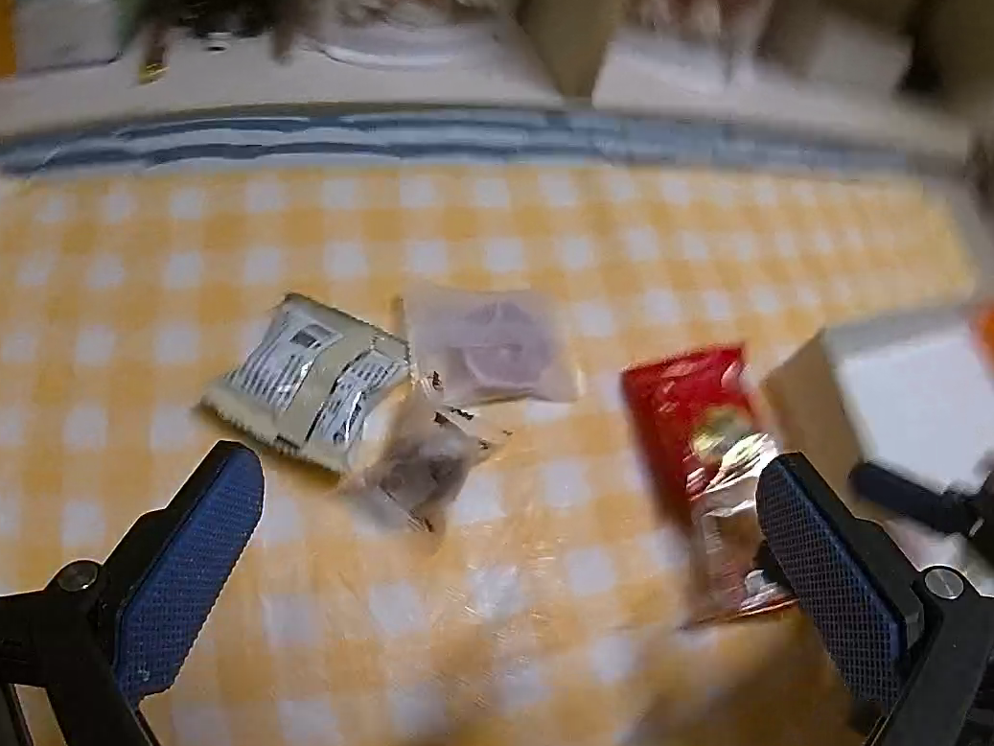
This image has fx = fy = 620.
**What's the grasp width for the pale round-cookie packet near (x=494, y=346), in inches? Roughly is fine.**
3 in

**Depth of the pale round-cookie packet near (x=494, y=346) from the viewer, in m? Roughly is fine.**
0.26 m

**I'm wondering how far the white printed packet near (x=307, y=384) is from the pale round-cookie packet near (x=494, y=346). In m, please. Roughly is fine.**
0.08 m

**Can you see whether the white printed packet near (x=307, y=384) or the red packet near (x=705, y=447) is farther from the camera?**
The red packet

